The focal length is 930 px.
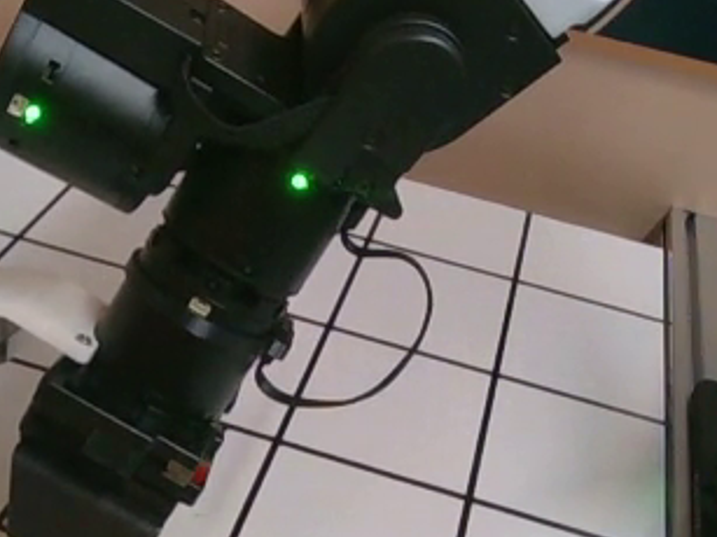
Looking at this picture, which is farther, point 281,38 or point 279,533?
point 279,533

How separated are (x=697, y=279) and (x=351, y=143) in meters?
0.456

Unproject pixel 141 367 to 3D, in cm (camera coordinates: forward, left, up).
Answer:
(29.9, 7.1, -3.3)

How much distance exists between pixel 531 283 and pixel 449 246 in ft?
0.200

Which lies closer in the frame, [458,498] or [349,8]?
[349,8]

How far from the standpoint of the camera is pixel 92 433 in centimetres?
29.9

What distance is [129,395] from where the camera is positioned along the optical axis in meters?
0.303

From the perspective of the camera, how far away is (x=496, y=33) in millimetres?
259

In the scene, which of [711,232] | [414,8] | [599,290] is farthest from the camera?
[711,232]

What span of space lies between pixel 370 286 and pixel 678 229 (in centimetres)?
26.3

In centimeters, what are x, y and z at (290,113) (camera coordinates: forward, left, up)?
(26.6, 1.9, 4.3)

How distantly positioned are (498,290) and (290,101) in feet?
1.155

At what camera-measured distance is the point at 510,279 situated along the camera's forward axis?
0.616 m

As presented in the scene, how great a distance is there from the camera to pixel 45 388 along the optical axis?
297 millimetres

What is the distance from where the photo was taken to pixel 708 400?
1.734ft

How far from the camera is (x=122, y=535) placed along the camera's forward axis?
31.2 cm

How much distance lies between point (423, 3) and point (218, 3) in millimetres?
79

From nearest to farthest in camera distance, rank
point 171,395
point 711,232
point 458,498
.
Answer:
1. point 171,395
2. point 458,498
3. point 711,232

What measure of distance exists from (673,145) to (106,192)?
52.5 centimetres

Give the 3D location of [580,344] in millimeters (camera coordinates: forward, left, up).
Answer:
(570, -135, -47)

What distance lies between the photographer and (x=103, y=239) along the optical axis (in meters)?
0.577

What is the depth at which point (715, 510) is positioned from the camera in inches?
17.94

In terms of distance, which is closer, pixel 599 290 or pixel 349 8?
pixel 349 8
